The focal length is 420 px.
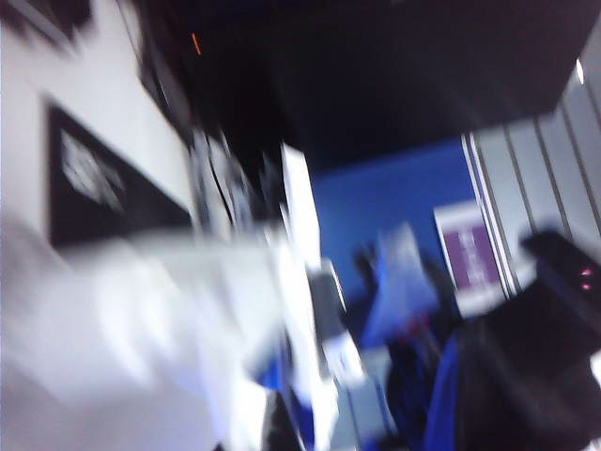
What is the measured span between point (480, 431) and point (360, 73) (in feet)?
1.635

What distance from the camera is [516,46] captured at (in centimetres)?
56.9

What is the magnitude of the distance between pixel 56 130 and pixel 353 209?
56.3cm

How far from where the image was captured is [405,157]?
770 mm

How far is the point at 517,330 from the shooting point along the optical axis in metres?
0.221

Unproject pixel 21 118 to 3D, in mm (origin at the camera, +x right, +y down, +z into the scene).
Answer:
(-178, -67, 264)

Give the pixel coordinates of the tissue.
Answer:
[142, 311]

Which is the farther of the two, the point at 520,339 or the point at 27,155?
the point at 27,155

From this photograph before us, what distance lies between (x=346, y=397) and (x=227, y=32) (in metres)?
0.635

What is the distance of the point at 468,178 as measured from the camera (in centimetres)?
77.9

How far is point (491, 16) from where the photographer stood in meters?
0.520

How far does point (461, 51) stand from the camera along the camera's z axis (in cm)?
56.2

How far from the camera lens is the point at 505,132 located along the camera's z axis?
0.852m

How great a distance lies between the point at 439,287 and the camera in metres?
0.210

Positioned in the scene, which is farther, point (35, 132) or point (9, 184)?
point (35, 132)

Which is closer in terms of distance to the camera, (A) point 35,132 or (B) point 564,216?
(A) point 35,132

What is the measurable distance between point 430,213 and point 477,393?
0.650 meters

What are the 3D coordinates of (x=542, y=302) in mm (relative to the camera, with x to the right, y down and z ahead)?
(121, 39, 221)
